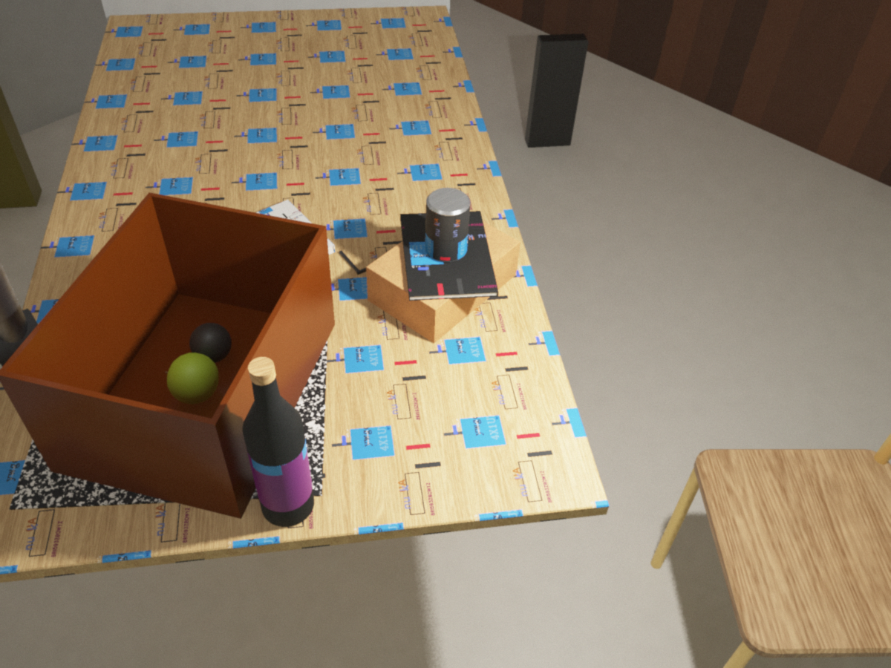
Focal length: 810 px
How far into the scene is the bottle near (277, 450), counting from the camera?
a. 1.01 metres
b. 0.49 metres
a.
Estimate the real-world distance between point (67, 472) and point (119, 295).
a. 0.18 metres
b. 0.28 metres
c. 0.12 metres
b.
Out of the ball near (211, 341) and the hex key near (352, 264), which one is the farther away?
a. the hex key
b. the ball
a.
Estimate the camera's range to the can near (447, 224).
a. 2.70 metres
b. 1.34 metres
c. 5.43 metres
b.
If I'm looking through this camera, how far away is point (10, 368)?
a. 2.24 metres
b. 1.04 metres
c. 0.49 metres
b.
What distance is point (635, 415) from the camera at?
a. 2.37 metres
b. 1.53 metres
a.
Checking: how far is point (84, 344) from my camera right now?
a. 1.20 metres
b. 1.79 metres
a.
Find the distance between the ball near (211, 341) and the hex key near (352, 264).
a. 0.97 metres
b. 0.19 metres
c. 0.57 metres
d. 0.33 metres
d.
